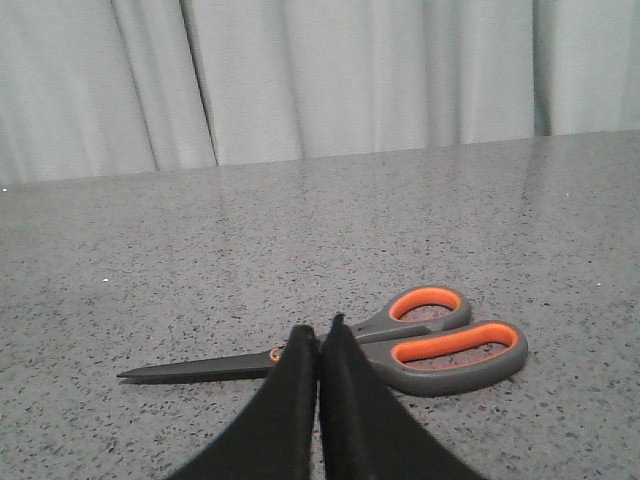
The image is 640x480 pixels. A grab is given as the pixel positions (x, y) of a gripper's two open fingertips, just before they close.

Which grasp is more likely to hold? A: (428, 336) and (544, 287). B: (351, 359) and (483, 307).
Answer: B

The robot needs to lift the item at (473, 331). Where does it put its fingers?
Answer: [[353, 335], [531, 345]]

